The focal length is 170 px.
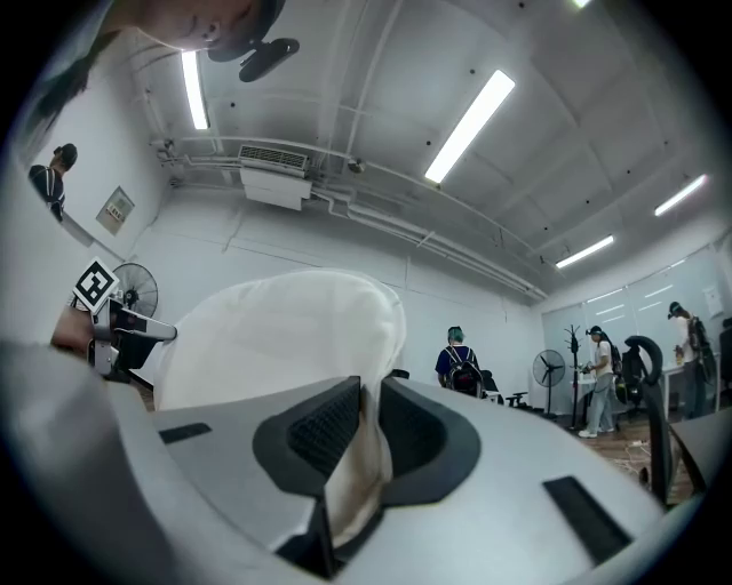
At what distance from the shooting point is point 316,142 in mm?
1767

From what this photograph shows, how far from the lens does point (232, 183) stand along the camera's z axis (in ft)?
6.876

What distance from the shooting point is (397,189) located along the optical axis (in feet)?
8.171

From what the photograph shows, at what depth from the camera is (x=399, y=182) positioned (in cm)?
237.1

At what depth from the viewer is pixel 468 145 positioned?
1096 millimetres

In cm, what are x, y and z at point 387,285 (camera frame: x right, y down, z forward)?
(25.6, -11.1, 243.2)

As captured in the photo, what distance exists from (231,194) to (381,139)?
248.1 cm

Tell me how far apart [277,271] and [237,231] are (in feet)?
3.045

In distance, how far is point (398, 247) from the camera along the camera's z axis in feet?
8.931

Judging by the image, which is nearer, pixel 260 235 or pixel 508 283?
pixel 260 235

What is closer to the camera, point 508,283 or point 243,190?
point 243,190

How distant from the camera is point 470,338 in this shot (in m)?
2.558

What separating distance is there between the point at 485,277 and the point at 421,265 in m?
1.624

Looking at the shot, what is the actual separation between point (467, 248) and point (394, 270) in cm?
115.6

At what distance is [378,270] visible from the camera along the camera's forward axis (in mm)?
2474

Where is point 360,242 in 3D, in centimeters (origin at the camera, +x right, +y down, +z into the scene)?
(-12.3, -75.6, 254.1)
